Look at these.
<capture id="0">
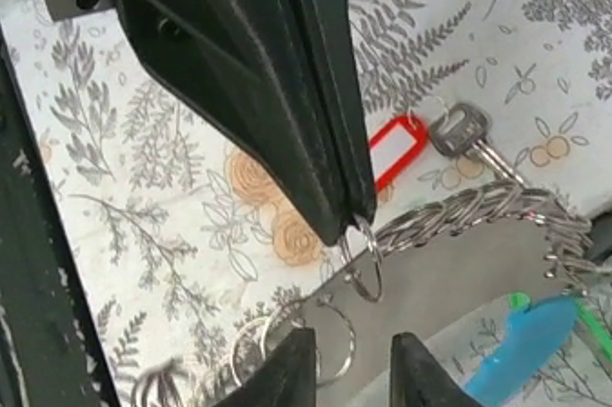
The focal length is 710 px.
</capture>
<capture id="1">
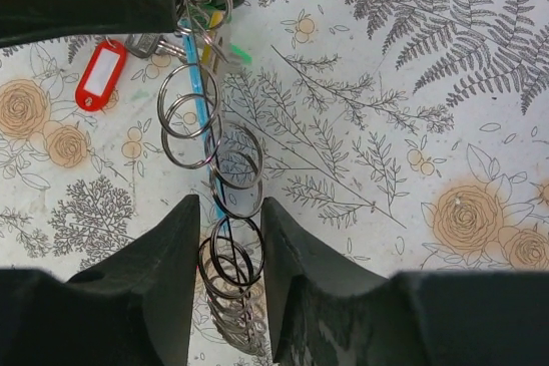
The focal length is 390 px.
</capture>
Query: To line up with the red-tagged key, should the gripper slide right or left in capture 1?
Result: Left
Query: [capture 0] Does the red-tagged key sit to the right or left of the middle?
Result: Right
